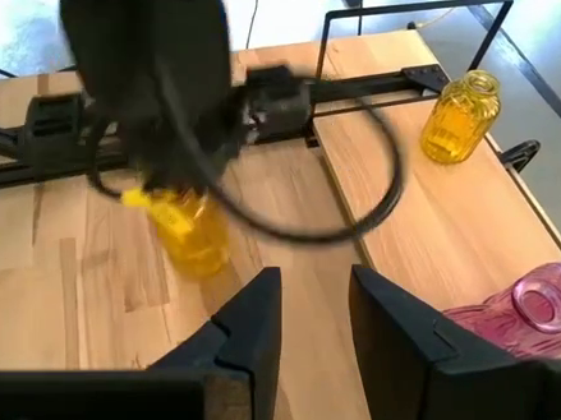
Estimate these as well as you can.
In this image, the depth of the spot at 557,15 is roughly two hundred twenty-two centimetres.
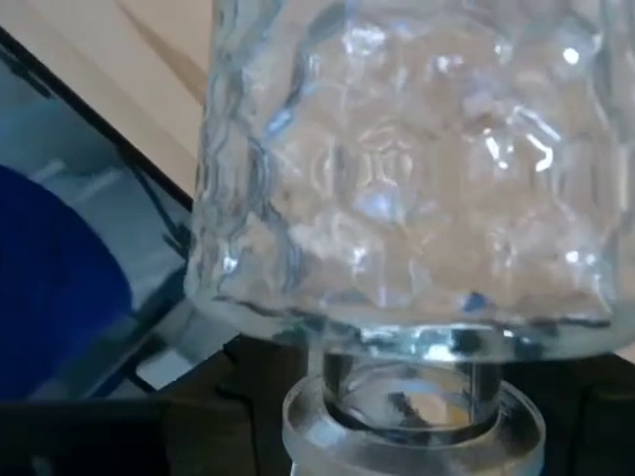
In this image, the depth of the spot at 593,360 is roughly seven centimetres.
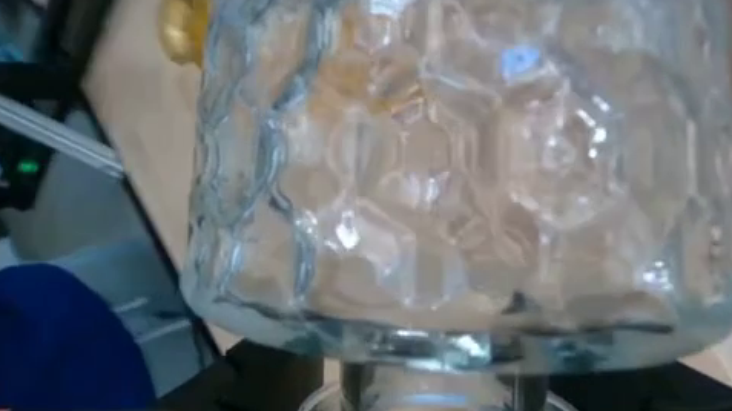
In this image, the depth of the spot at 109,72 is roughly fifty-two centimetres.
